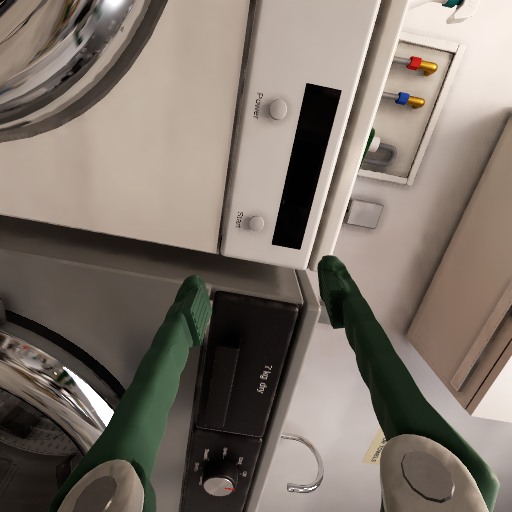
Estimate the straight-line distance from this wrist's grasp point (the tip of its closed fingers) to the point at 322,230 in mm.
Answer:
124

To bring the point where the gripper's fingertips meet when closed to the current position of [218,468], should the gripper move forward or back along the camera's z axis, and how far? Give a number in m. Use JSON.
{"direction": "forward", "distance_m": 0.179}

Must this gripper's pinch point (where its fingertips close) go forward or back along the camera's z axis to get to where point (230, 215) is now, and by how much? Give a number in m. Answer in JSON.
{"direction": "forward", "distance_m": 0.087}

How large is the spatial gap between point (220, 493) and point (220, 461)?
4.4 cm

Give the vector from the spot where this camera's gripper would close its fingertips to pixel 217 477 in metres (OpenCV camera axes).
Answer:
(-0.057, 0.281, 0.173)

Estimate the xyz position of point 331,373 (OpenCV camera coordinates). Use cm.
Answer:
(31.6, 49.2, 106.3)

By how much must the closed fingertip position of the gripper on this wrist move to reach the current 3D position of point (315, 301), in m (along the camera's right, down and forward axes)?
(0.063, 0.029, 0.113)

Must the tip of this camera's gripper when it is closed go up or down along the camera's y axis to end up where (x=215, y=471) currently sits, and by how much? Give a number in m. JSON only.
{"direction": "down", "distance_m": 0.276}

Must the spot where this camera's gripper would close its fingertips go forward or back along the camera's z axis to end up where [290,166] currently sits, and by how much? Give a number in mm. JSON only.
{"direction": "forward", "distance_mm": 68}

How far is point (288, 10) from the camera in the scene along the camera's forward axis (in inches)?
8.01

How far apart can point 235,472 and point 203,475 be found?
0.147ft

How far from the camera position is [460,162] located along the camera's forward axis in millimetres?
767

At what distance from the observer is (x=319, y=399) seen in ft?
3.658

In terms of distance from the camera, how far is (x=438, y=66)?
2.243ft

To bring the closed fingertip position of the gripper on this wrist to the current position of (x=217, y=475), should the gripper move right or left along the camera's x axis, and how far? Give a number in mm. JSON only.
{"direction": "left", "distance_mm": 57}

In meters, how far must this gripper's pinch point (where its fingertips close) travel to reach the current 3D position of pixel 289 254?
0.108

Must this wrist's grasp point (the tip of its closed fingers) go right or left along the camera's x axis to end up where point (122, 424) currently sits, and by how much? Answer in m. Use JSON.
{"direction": "left", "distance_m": 0.048}

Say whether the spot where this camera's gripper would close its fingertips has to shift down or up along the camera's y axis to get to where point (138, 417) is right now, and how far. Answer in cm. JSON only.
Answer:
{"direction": "down", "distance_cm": 3.2}

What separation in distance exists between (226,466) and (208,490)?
0.042 meters

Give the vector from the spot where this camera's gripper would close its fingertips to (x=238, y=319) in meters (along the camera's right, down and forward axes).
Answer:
(-0.024, 0.048, 0.107)
